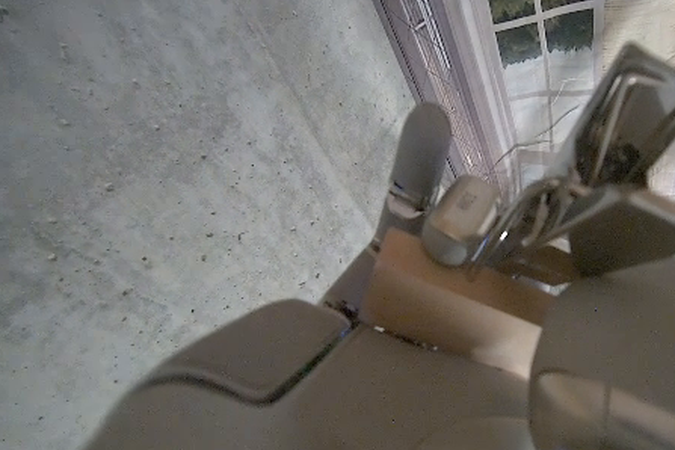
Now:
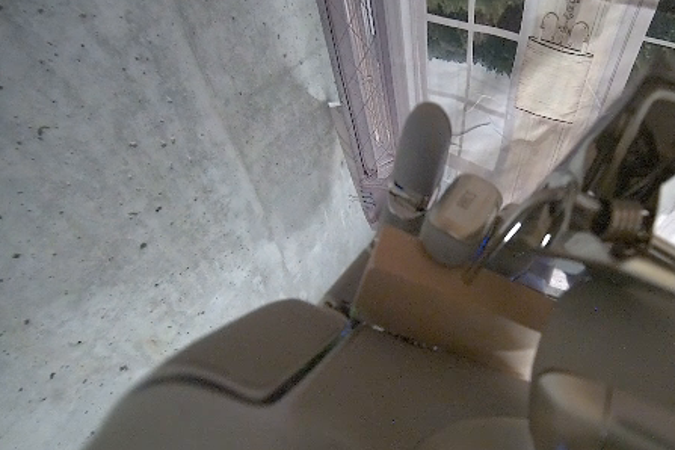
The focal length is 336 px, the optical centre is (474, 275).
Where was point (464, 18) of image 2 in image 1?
[531, 12]
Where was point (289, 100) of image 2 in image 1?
[391, 156]
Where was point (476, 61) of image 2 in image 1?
[551, 48]
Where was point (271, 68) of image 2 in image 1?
[373, 134]
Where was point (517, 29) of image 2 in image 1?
out of view
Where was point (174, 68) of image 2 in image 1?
[309, 160]
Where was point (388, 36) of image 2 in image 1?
[463, 64]
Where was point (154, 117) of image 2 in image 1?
[303, 203]
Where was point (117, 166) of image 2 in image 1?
[286, 249]
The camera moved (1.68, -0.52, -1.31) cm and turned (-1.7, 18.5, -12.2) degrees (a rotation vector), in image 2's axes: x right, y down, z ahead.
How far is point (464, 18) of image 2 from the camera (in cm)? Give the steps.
In image 1: (531, 12)
Lens distortion: small, but non-square pixels can throw off triangulation
Estimated depth ≈ 57.1 cm
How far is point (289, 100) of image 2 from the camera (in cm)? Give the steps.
In image 1: (391, 156)
Lens distortion: small, but non-square pixels can throw off triangulation
Estimated depth ≈ 74.3 cm
